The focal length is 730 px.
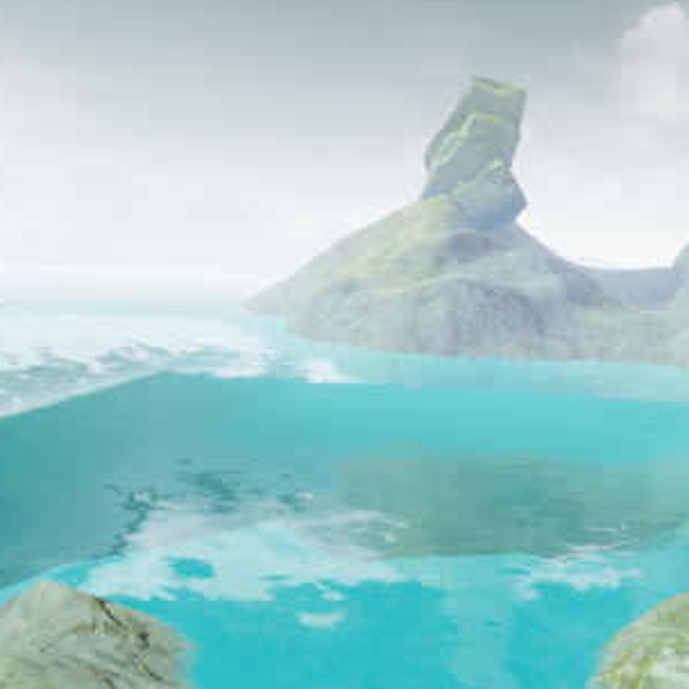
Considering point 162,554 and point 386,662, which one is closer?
point 386,662

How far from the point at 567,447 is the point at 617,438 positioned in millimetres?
2401

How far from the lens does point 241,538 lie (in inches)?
553

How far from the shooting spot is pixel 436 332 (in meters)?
43.0

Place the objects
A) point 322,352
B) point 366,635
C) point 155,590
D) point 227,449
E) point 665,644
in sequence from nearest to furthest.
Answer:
point 665,644
point 366,635
point 155,590
point 227,449
point 322,352

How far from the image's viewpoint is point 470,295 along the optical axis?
147ft

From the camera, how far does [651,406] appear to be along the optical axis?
124ft

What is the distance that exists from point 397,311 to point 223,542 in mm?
32169

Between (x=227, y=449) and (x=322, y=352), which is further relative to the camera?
(x=322, y=352)

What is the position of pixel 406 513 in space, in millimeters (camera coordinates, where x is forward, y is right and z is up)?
(32283, 2937, -7303)

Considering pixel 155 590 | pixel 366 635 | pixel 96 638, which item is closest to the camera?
pixel 96 638

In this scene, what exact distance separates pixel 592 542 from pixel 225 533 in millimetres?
15857

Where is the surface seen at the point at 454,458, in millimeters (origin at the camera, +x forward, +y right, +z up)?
(33986, 5306, -5317)

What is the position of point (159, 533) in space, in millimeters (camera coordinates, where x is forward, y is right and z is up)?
(34982, -7662, -8200)

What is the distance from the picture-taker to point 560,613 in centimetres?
1081

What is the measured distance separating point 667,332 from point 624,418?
33.2 feet

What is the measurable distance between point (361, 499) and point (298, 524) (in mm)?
2892

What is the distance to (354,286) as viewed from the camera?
168 feet

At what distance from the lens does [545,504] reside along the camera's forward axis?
29.1 meters

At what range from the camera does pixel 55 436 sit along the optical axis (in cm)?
4477

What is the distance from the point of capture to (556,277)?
165ft

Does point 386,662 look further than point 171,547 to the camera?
No

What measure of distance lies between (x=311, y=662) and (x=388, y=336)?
34181 millimetres
